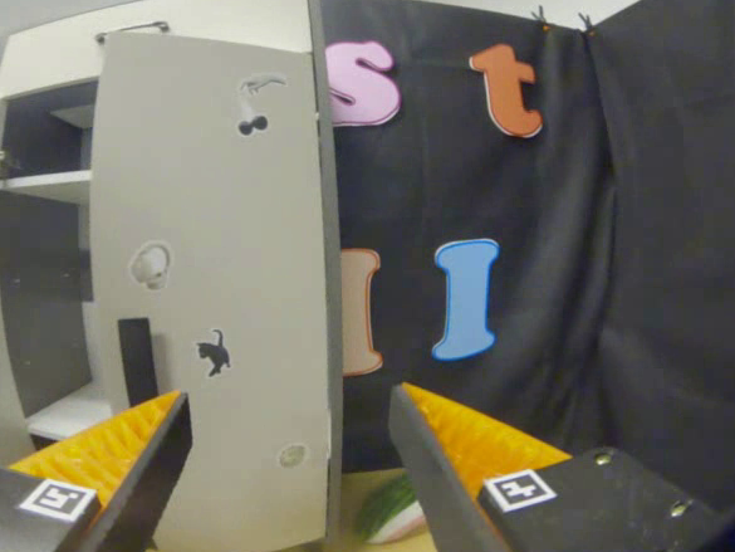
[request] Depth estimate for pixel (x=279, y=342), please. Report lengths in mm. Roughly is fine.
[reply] 445 mm
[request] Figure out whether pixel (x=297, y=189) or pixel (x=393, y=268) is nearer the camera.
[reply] Pixel (x=297, y=189)
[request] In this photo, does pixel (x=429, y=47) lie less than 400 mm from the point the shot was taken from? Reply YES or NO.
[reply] NO
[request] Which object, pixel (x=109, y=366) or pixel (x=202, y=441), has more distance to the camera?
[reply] Pixel (x=202, y=441)
